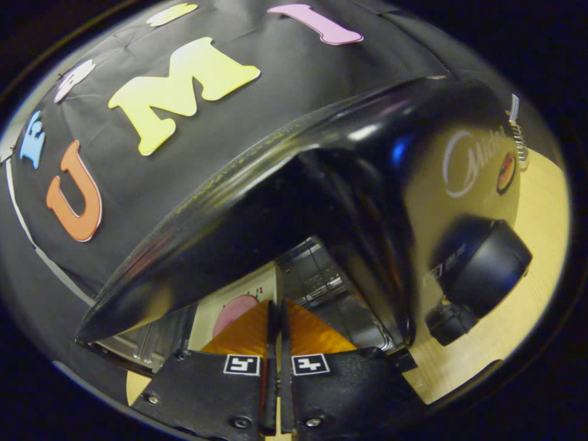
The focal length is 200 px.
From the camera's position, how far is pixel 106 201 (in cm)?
35.4

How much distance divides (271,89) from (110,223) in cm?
58.2

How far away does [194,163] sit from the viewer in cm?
38.5

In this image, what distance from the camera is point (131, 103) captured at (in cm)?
28.2

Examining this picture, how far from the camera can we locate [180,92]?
31.0 centimetres

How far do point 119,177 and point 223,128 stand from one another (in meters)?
0.313

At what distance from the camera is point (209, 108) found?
1.124 ft

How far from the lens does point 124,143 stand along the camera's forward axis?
0.319m

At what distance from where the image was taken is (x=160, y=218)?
1.353ft

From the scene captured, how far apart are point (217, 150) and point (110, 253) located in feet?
1.611

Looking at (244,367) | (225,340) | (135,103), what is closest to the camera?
(244,367)

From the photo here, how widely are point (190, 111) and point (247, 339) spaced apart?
1.571 ft

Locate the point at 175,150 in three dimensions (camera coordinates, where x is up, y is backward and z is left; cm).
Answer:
(18.4, -36.4, 26.3)

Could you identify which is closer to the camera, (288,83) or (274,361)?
(274,361)

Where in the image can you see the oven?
[260,202]

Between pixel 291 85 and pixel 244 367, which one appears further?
pixel 291 85

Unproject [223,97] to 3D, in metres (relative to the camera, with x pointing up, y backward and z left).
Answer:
(0.315, -0.339, 0.146)

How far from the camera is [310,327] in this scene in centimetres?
9.9

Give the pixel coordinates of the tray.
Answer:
(233, 296)
